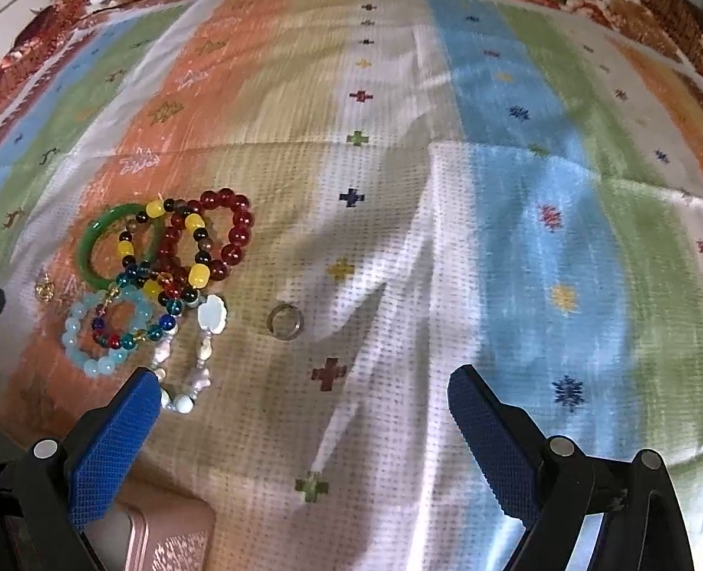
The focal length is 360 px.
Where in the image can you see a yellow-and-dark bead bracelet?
[193,266]

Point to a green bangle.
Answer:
(95, 233)

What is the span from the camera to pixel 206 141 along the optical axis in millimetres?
268

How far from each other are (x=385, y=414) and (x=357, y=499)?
0.044m

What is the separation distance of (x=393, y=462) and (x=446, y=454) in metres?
0.028

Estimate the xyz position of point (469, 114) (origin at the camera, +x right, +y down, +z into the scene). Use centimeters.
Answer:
(10.2, -14.0, 26.9)

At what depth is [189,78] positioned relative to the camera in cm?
32.1

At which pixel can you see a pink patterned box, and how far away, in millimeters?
(164, 561), 97 millimeters

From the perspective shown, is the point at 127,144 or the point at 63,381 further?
the point at 127,144

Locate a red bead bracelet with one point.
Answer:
(235, 230)

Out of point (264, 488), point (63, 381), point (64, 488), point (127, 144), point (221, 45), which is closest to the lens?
point (64, 488)

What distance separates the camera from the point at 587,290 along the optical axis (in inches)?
7.89

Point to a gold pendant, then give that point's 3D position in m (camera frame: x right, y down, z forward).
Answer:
[44,290], at (-0.234, 0.006, 0.206)

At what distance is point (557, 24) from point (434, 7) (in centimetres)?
21.8

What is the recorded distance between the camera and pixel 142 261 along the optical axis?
0.202 metres

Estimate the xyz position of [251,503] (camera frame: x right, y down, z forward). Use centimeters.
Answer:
(-4.6, 10.8, 15.0)

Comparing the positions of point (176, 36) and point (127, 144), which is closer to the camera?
point (127, 144)

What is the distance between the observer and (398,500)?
0.485 ft

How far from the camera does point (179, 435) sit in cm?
16.6

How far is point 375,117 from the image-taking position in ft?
0.882

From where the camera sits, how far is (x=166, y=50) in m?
0.362

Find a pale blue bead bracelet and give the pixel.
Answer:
[101, 364]

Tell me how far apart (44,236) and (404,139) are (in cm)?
31.3
